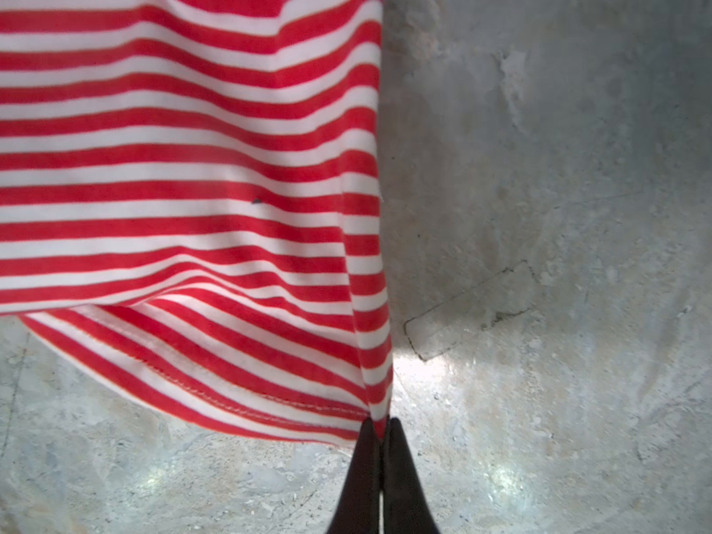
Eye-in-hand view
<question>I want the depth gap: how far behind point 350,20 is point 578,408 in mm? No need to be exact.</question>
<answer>Approx. 28 mm</answer>
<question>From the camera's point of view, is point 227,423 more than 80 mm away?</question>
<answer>Yes</answer>
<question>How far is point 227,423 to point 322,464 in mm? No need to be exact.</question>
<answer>Approx. 46 mm</answer>
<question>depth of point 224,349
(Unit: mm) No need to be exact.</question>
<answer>Approx. 125 mm</answer>
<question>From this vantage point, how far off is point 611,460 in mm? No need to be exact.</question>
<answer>Approx. 123 mm</answer>
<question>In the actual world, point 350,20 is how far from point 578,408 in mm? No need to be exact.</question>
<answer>Approx. 160 mm</answer>
